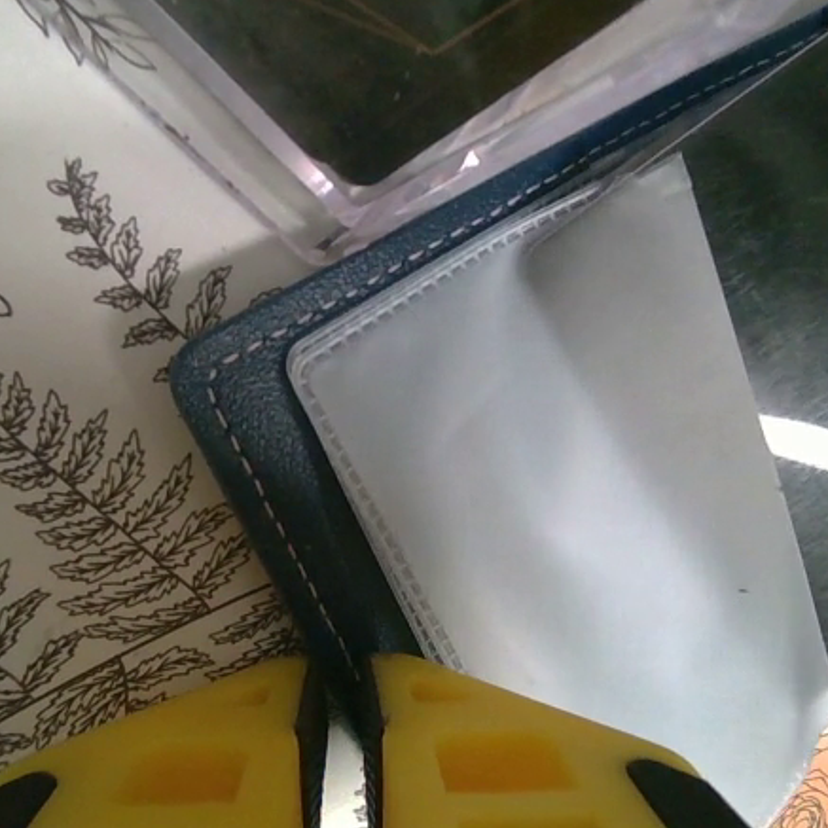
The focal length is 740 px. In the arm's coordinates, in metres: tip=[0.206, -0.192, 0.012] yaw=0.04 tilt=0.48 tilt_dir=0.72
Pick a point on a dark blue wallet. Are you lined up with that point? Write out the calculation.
Dark blue wallet: at (245, 415)
Going straight down, the gripper lands at: (338, 686)
Error right in the picture ≈ -0.013 m
Error up in the picture ≈ 0.037 m
Picture right, in the arm's axes = (cos(yaw), sin(yaw)) = (cos(0.04), sin(0.04)) = (0.999, 0.040)
Picture up, in the arm's axes = (-sin(yaw), cos(yaw)) = (-0.040, 0.999)
Move = error right × picture right + error up × picture up = -0.013 × (0.999, 0.040) + 0.037 × (-0.040, 0.999) = (-0.014, 0.036) m
New position = tip + move = (0.206, -0.192) + (-0.014, 0.036) = (0.192, -0.156) m
Distance to move = √((-0.014)² + 0.036²) = 0.039 m
Lined up (within 0.02 m)? 0.039 ≥ 0.02, so no
